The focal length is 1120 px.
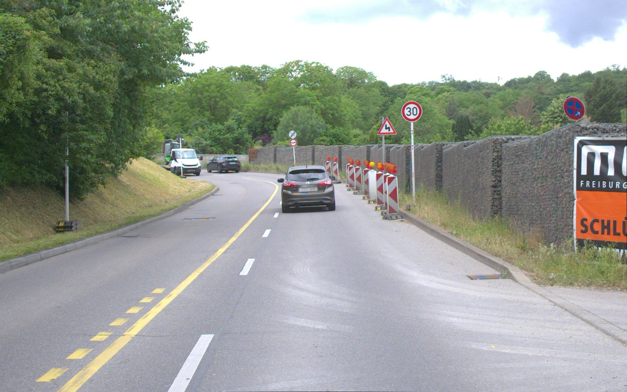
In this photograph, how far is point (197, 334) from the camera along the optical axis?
10575 mm

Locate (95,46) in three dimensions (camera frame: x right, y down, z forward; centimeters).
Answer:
(-522, -349, 2706)

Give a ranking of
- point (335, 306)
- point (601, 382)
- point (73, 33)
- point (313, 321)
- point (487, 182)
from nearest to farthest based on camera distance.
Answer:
point (601, 382)
point (313, 321)
point (335, 306)
point (487, 182)
point (73, 33)

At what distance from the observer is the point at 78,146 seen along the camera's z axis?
2681 centimetres

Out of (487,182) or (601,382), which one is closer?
(601,382)

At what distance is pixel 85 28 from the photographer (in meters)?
26.3

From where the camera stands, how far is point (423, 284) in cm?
1492

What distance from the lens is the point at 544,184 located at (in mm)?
18502

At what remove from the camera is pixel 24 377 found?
8493mm

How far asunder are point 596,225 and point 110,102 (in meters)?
14.7

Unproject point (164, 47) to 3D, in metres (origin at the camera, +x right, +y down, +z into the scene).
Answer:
(-3.99, -3.89, 30.28)

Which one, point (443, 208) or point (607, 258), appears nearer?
point (607, 258)

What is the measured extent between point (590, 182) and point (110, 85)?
48.1 feet

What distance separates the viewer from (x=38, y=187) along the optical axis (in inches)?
1197

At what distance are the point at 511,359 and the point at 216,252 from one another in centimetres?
1283

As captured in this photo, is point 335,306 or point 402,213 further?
point 402,213

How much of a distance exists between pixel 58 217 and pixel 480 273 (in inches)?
603

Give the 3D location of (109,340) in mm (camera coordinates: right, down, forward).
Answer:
(-1850, 1353, 10274)

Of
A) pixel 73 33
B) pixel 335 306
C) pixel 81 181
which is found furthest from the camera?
pixel 81 181

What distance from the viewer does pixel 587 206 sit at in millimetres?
15523

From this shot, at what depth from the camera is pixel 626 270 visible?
46.6 ft

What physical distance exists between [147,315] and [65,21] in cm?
1705

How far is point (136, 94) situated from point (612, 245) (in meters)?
19.5
